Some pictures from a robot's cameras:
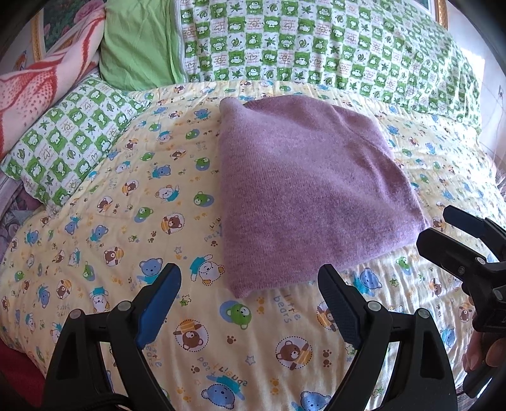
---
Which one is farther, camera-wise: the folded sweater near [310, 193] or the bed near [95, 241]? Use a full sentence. When the folded sweater near [310, 193] and the bed near [95, 241] are compared by camera distance, the farther is the bed.
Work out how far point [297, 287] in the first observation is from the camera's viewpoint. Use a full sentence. From where the picture was taken, point [297, 287] in the first observation is about 19.6 centimeters away.
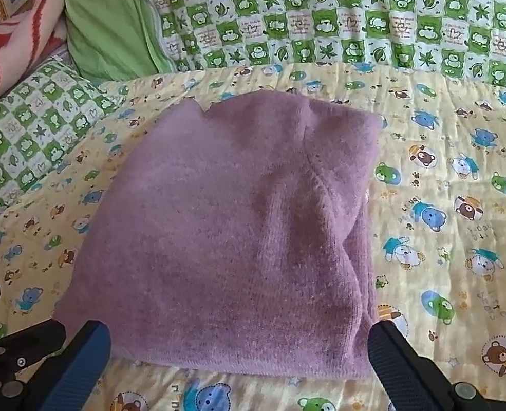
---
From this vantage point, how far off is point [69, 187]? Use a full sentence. The camera is separated from point [69, 187] by 41.1 centimeters.
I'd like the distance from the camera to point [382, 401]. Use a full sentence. The photo places point [382, 401] at a depth of 14.9 centimeters.
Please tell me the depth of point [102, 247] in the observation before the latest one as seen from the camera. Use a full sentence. Point [102, 247] in the observation before the latest one appears at a camera distance of 22.6 centimeters.
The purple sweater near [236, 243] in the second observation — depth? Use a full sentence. The photo places the purple sweater near [236, 243] in the second observation at a depth of 18.5 centimeters.
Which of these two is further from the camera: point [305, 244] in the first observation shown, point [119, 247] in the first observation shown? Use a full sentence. For point [305, 244] in the first observation shown versus point [119, 247] in the first observation shown, the deeper object is point [119, 247] in the first observation shown.
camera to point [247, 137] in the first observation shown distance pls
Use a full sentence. In camera coordinates, point [247, 137] in the first observation shown has a depth of 24.2 centimeters.
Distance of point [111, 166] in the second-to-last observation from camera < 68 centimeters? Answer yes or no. yes
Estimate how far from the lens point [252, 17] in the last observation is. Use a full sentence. Seen from the camera, point [252, 17] in the last observation lies at a depth of 43.7 centimeters.
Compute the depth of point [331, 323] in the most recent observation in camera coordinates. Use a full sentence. Point [331, 323] in the most recent observation has a depth from the camera of 14.3 centimeters.
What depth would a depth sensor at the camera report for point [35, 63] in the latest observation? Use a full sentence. Measured from the camera, point [35, 63] in the latest observation is 48.2 centimeters away.
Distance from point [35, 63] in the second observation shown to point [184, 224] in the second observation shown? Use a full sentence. Taking depth into account, point [184, 224] in the second observation shown and point [35, 63] in the second observation shown are 57.0 centimeters apart.
